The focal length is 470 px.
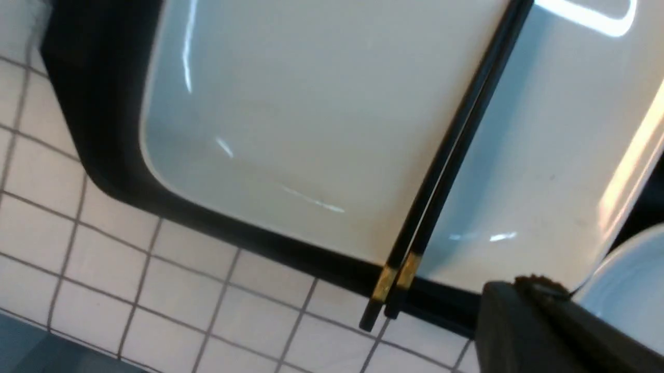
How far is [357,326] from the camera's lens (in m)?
0.279

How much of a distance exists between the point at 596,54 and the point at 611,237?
9.5cm

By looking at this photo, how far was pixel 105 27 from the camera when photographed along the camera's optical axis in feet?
0.789

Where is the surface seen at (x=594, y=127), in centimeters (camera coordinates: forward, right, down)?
(23.5, 12.6, -3.4)

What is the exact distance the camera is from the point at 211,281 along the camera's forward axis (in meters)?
0.277

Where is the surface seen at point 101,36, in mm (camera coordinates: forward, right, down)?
(242, -123, -82)

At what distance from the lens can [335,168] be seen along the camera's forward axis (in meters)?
0.251

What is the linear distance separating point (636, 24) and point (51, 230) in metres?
0.329

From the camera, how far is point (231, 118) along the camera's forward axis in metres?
0.247

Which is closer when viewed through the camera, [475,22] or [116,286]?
[475,22]

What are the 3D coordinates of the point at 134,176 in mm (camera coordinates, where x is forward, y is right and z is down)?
(257, -113, -10)

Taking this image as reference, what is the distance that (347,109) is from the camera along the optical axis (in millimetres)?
242

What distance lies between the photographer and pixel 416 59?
233 mm

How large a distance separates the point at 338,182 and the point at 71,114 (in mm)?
148

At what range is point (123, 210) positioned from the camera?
10.64 inches

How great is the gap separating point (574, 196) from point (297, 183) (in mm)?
145

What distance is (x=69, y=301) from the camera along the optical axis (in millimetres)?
287

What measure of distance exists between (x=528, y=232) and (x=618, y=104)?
76 mm
